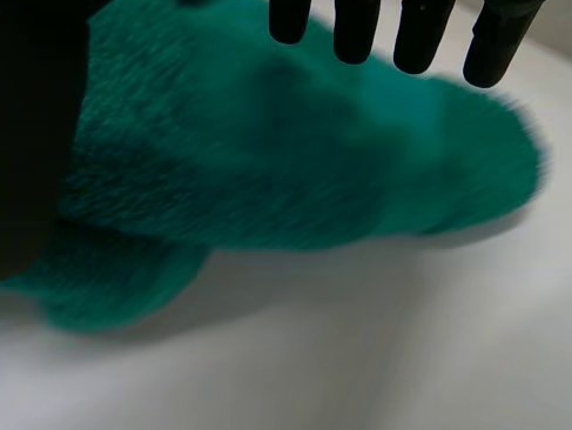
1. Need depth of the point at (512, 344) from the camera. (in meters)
0.166 meters
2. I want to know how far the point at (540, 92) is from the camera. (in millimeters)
415 millimeters
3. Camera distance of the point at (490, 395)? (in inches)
5.8 inches
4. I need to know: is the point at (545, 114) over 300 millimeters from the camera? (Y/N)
Y
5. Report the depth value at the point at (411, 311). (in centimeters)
16.6 centimeters
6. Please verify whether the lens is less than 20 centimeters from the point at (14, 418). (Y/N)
Y
